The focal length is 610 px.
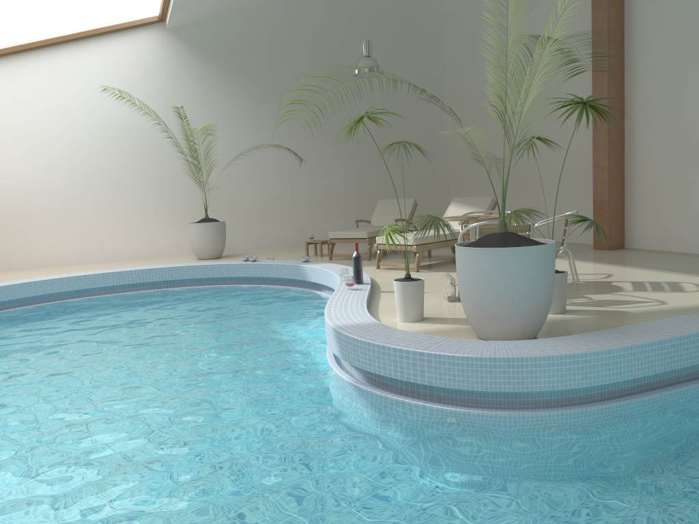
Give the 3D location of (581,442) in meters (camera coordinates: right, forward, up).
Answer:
(1.16, 3.02, -0.90)

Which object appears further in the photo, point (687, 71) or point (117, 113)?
point (117, 113)

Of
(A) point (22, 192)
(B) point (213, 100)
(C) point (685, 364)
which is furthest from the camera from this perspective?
(B) point (213, 100)

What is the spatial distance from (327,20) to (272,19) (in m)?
1.12

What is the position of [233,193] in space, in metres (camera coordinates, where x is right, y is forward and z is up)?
(-2.24, 11.64, 1.32)

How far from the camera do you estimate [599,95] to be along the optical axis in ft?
28.0

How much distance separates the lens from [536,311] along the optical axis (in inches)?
153

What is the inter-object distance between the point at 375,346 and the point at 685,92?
6.10 m

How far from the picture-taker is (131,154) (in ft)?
35.9

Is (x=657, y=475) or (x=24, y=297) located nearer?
(x=657, y=475)

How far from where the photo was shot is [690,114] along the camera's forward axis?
7.54m

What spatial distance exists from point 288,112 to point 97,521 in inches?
400

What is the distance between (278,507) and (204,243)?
8220 mm

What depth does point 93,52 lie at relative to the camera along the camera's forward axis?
10.6 metres

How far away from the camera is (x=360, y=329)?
14.0 feet

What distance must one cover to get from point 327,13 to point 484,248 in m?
9.54

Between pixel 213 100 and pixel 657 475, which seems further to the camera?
pixel 213 100

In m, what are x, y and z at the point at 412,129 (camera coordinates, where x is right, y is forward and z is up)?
(1.34, 12.83, 2.80)

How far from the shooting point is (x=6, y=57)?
33.2 ft

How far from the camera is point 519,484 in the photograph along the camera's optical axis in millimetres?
2631

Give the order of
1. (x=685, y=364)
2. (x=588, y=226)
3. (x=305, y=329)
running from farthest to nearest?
(x=305, y=329), (x=588, y=226), (x=685, y=364)

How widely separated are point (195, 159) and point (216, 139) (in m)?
1.00

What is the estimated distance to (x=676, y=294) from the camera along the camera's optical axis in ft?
17.3
